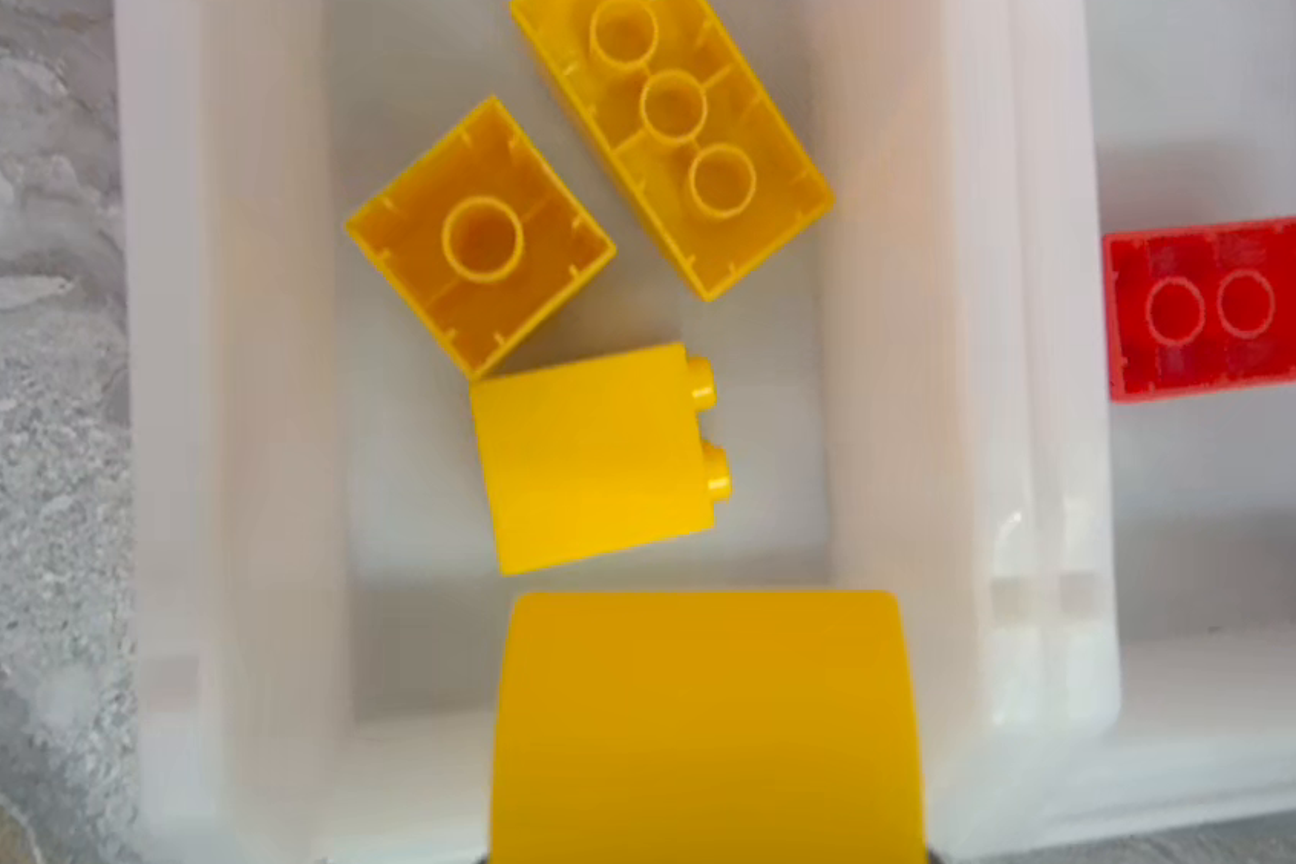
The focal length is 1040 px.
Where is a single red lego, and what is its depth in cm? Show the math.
Location: (1214, 304)
Edge pixels: (1204, 225), (1221, 392)
Size in pixels = sqrt((1221 - 1204)**2 + (392 - 225)**2) = 168 px
True size ~ 3.2 cm
Depth = focal length * true size / size in pixels = 1040 * 3.2 / 168 = 19.8 cm
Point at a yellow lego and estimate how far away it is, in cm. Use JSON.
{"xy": [705, 766], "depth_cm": 7.5}
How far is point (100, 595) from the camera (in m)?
0.20
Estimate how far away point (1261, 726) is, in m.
0.19
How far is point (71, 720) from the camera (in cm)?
20.0
